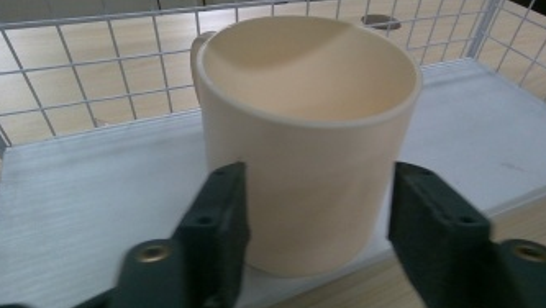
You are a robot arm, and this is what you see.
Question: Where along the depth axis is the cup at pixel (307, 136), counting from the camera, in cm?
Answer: about 8.9cm

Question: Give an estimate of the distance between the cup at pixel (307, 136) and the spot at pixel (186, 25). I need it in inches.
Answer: about 14.1in

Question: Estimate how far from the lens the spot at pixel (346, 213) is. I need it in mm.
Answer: about 121mm

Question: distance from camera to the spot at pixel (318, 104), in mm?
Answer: about 182mm

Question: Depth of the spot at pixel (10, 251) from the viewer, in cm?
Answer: about 17.1cm

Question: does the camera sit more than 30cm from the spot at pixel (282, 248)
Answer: nope

